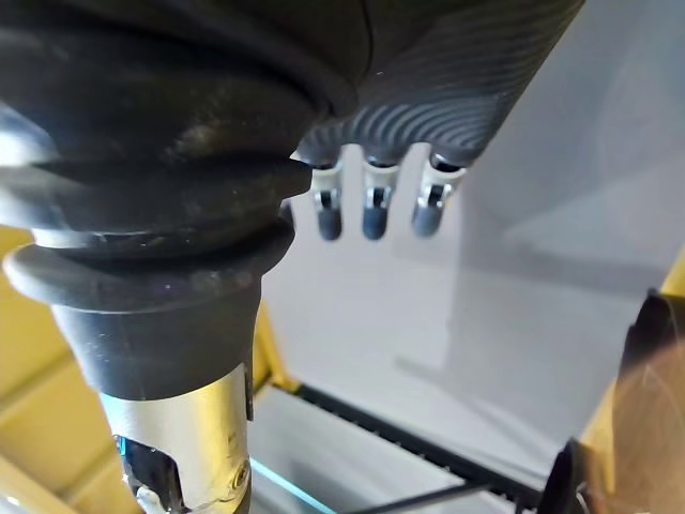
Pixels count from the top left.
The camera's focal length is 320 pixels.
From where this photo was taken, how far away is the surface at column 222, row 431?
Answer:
The distance between the camera and the surface at column 222, row 431 comes out to 0.078 m.
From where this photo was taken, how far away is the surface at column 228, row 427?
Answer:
The distance between the camera and the surface at column 228, row 427 comes out to 0.079 m.
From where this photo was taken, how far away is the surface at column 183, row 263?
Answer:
The distance between the camera and the surface at column 183, row 263 comes out to 0.058 m.
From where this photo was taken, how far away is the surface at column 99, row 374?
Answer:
The distance between the camera and the surface at column 99, row 374 comes out to 0.063 m.
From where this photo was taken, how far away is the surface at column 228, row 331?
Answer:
The distance between the camera and the surface at column 228, row 331 comes out to 0.070 m.
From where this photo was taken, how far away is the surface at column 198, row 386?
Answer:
The distance between the camera and the surface at column 198, row 386 comes out to 0.072 m.
